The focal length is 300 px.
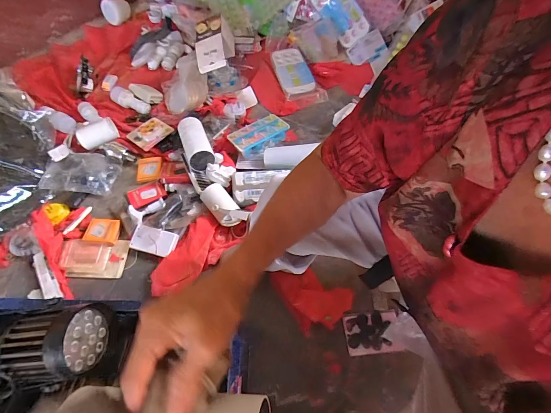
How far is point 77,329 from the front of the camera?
46.0 centimetres

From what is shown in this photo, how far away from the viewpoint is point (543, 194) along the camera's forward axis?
6.80 inches

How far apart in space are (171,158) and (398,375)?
0.87 meters

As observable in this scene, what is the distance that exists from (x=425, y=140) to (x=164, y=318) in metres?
0.25

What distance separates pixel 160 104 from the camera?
42.39 inches

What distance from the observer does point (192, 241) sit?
0.81 meters

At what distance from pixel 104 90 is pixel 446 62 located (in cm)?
122.1

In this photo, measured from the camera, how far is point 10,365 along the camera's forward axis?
1.415 ft

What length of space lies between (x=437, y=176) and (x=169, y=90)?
3.491 ft

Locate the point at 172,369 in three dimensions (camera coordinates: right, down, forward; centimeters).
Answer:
(-7.7, 12.3, 22.4)

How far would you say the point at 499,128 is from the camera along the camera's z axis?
0.18 m

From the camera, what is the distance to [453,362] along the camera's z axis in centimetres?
28.3

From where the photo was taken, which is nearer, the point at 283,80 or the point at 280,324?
the point at 280,324

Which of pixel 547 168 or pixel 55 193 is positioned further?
pixel 55 193

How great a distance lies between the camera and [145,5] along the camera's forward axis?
1.31 metres

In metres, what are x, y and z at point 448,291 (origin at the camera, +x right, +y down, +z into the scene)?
(0.145, 0.071, 0.249)

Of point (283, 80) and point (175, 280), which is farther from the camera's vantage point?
point (283, 80)

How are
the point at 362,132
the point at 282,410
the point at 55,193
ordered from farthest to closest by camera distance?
the point at 55,193
the point at 282,410
the point at 362,132

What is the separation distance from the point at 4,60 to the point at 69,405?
4.856 feet

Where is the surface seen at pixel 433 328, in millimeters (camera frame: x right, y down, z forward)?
(157, 121, 296)

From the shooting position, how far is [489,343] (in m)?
0.24

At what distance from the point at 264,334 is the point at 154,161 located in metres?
0.63

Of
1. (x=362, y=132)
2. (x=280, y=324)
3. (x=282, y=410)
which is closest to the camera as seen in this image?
(x=362, y=132)
